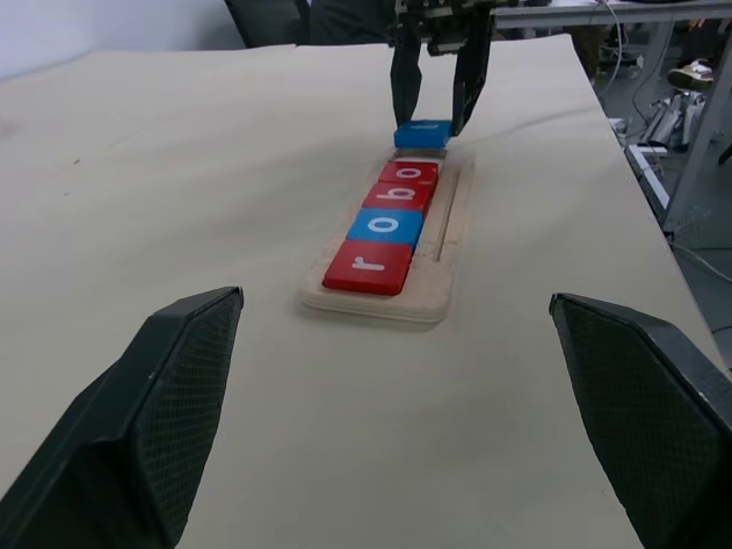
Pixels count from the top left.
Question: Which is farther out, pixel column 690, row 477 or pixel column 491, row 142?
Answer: Pixel column 491, row 142.

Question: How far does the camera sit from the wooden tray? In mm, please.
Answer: 238 mm.

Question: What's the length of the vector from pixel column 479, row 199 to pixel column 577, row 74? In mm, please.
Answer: 283 mm.

